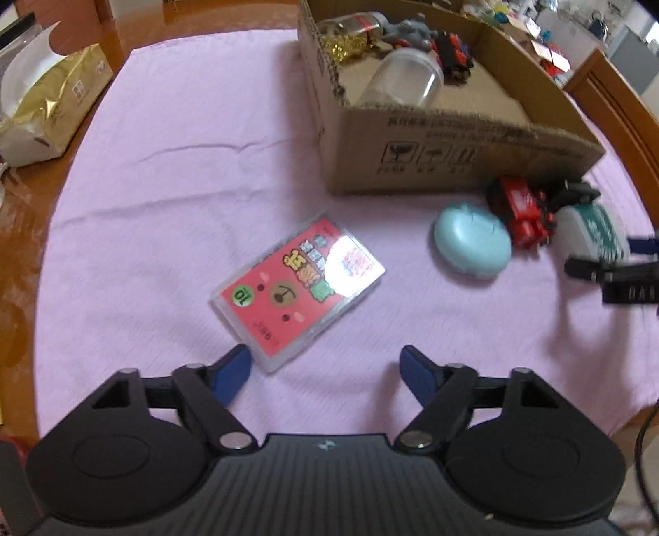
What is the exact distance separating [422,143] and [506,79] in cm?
25.8

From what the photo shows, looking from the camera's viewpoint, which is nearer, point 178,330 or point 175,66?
point 178,330

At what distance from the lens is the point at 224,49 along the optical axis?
262 millimetres

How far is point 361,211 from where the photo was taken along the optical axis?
19.9 cm

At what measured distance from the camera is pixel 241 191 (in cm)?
19.4

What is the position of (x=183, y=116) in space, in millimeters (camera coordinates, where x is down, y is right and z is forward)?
(-137, -122, 216)

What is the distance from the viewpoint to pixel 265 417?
0.147 metres

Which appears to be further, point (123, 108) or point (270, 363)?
point (123, 108)

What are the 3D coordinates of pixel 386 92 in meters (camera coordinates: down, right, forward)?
(-0.120, 0.039, 0.171)

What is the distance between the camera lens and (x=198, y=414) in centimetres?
6.9

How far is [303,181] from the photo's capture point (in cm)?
20.2

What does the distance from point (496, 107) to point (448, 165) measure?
16.0 centimetres

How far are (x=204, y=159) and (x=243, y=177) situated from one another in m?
0.037

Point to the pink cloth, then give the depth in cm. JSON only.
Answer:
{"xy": [185, 165], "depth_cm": 19.8}

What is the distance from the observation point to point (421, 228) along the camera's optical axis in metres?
0.200

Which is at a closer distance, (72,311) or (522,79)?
(72,311)

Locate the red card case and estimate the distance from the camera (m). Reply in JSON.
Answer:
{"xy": [299, 291], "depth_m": 0.173}

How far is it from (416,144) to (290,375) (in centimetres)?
14.7

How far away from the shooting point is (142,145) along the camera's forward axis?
0.202 m
